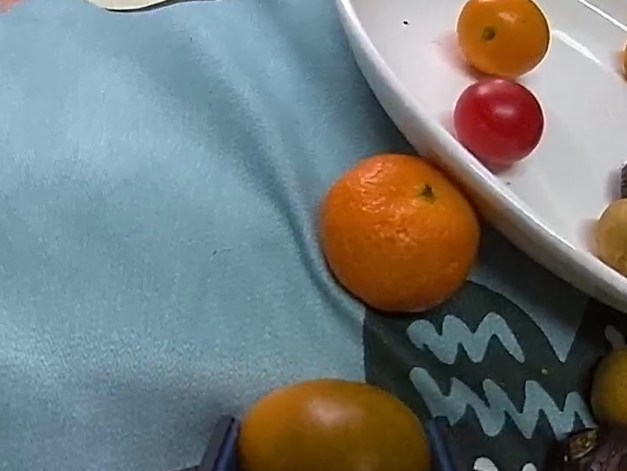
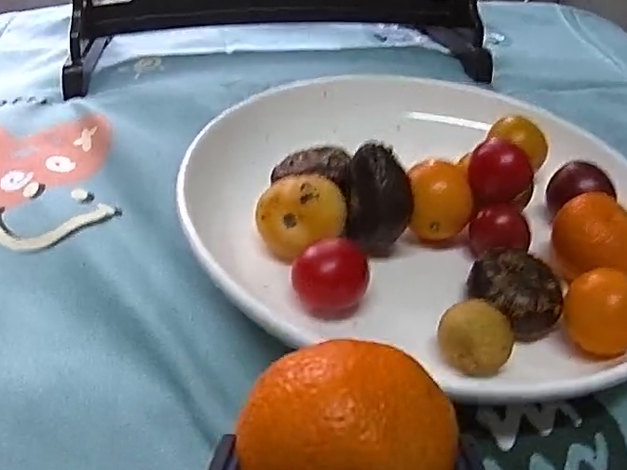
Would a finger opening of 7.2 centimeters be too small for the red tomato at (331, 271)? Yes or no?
no
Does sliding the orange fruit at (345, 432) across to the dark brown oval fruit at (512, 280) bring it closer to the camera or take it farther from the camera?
farther
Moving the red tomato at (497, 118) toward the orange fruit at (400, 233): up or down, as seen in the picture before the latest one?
down
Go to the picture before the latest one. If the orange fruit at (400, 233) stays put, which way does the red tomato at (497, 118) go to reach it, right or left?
left
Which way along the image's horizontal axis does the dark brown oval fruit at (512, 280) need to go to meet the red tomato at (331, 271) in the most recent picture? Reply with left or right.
left
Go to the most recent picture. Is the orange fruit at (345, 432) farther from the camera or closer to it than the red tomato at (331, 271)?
closer
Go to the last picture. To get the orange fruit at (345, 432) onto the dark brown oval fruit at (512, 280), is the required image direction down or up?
up
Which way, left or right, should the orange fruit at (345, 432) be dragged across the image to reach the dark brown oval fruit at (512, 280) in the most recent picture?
right
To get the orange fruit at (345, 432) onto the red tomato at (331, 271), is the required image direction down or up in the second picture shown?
up
